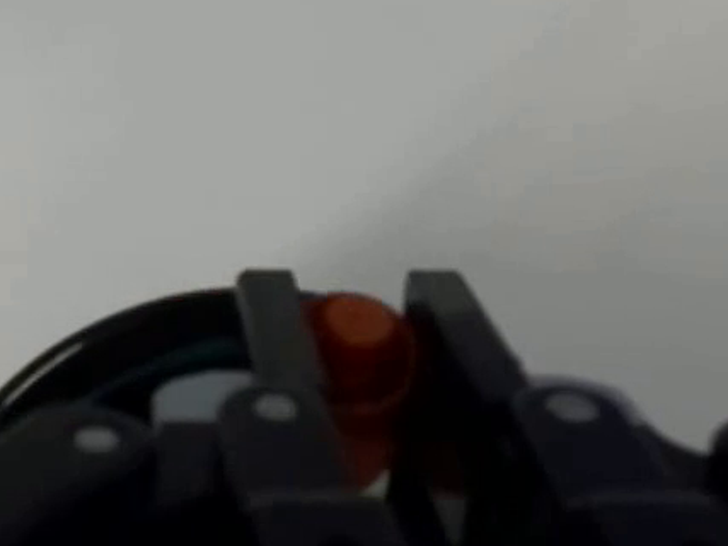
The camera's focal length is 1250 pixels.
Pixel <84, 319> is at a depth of 267 millimeters.
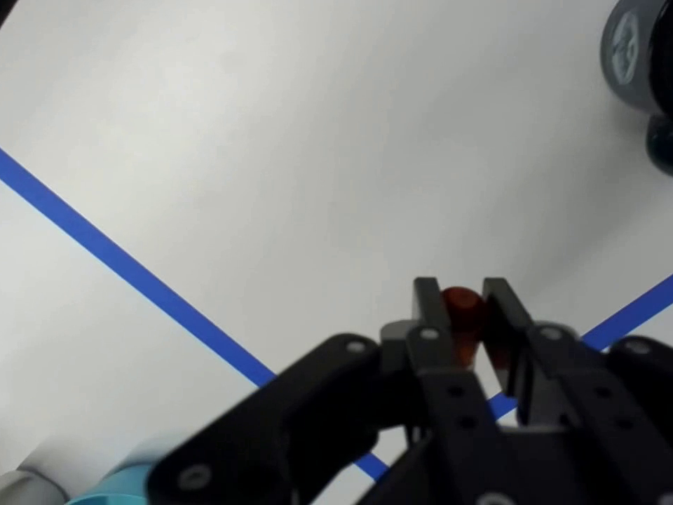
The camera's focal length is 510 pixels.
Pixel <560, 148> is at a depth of 378 millimeters.
